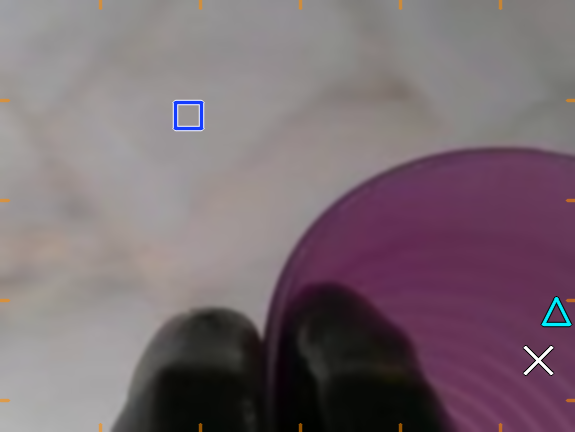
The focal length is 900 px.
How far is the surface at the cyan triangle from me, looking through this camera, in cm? Around 13.6 centimetres.
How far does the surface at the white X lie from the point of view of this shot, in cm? Its depth is about 13.9 centimetres.
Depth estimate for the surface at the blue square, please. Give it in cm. The surface at the blue square sits about 77.2 centimetres away.
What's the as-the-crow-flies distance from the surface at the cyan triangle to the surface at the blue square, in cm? The distance is about 65.5 centimetres.
